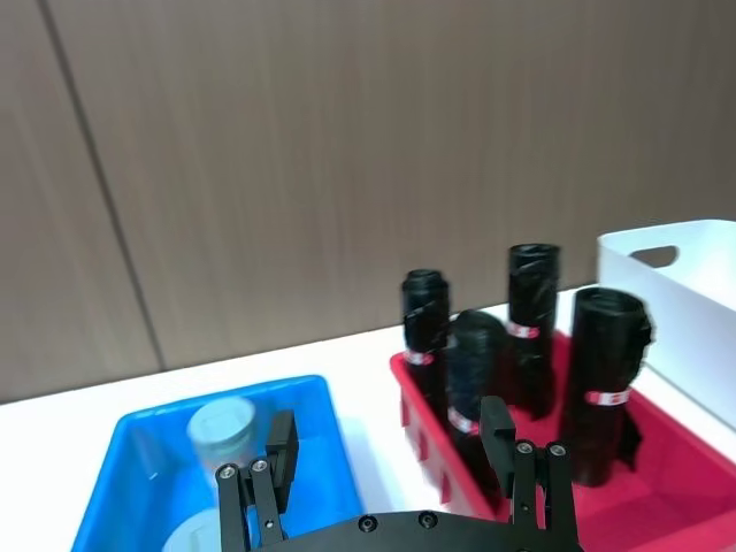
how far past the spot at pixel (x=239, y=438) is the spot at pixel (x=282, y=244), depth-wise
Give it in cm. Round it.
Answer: 21 cm.
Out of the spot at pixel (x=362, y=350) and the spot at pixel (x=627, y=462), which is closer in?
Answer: The spot at pixel (x=627, y=462).
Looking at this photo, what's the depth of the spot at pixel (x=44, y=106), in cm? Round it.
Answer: 43 cm.
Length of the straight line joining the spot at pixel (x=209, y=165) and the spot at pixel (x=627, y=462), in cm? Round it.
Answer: 49 cm.
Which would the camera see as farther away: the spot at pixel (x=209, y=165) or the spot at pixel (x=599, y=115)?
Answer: The spot at pixel (x=599, y=115).
